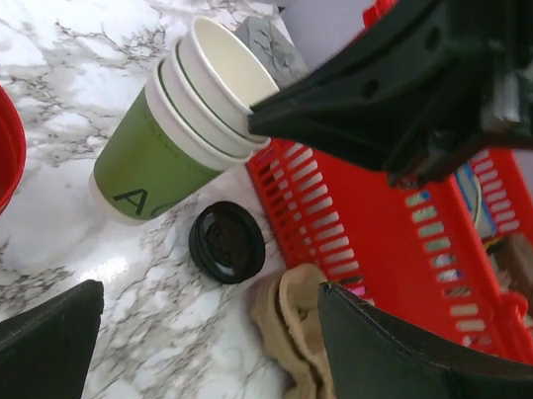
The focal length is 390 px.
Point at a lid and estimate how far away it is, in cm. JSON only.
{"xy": [227, 242], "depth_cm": 43.8}
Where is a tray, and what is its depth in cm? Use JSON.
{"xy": [302, 336], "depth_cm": 38.6}
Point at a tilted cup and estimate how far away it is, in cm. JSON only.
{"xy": [153, 158], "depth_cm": 25.5}
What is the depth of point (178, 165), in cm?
25.5
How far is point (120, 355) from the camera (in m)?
0.343
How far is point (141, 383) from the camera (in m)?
0.349
